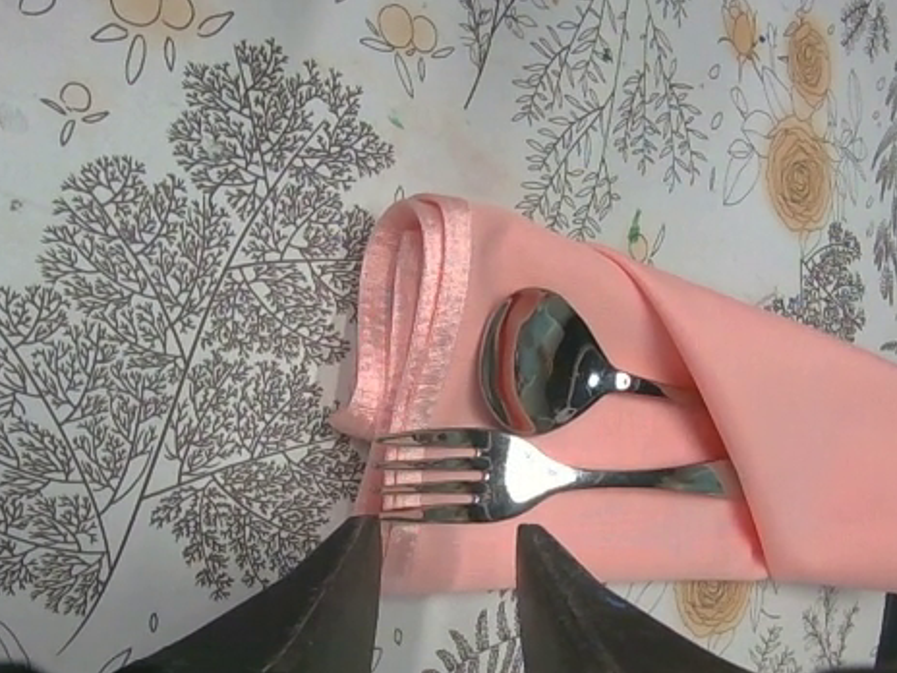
Which side would I find the narrow salmon-pink cloth case at <847, 449> on relative to my fingers, left or right? -> Right
Approach-axis distance from fingertips to the narrow salmon-pink cloth case at <847, 449>, please. -> 7.9 centimetres
Quick one: lateral offset from the jaws to the silver spoon at <548, 368>? -> 2.5 centimetres right
What's the camera's distance to the silver spoon at <548, 368>? -> 19.3 centimetres
